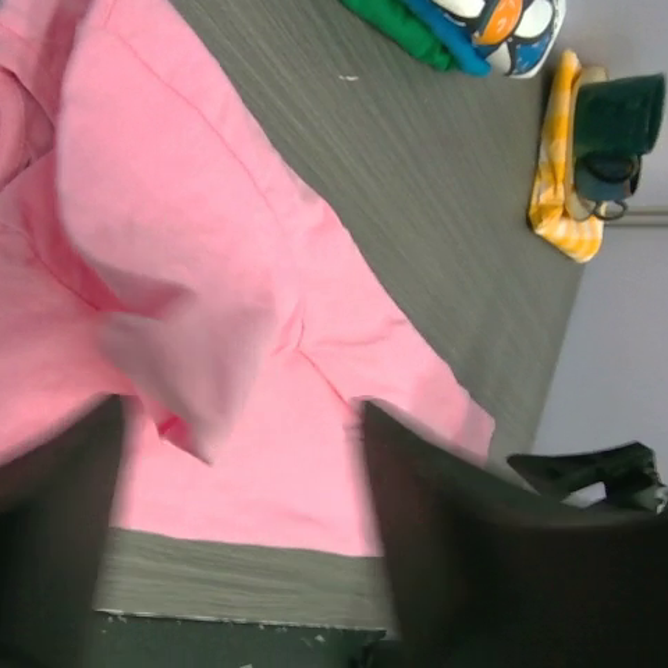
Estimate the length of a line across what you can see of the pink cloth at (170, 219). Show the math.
True size ≈ 25.3 cm
Edge pixels: (135, 528), (192, 32)
Apparent size = √((192 - 135)² + (528 - 32)²) = 499 px
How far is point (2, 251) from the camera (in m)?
0.222
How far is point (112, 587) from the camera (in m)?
0.110
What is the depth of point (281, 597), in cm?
41.2
